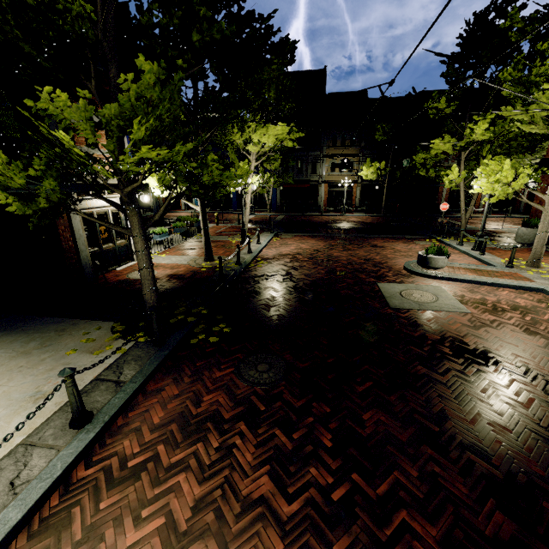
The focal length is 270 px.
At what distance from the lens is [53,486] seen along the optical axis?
3.10 metres

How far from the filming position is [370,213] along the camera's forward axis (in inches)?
1179

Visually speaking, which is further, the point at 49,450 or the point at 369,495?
the point at 49,450

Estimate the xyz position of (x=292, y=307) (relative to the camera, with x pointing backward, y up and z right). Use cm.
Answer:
(-771, -93, 52)

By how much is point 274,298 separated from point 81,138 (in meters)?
8.13

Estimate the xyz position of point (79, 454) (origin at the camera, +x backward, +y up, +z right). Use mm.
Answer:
(-3434, -2248, -2441)

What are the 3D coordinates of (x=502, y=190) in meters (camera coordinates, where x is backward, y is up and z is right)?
(-9.94, 3.06, 8.25)

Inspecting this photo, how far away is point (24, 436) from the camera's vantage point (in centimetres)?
366

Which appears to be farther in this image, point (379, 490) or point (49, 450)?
point (49, 450)

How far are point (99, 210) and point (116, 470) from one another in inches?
365

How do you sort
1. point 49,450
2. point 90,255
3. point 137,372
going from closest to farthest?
point 49,450 → point 137,372 → point 90,255

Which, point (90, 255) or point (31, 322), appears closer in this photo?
point (31, 322)

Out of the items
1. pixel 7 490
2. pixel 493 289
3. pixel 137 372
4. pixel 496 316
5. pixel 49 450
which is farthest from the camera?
pixel 493 289

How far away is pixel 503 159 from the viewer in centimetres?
1097

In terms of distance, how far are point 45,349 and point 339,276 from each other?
8564 mm

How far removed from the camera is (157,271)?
10.6 m

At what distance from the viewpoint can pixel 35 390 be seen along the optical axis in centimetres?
447

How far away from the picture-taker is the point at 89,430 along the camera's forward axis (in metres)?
3.73

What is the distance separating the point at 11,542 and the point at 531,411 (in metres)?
6.68

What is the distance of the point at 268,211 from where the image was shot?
30.7 metres

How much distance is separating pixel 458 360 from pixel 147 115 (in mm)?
7286

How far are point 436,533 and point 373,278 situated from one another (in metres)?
7.92

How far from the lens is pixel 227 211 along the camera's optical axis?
32625 millimetres
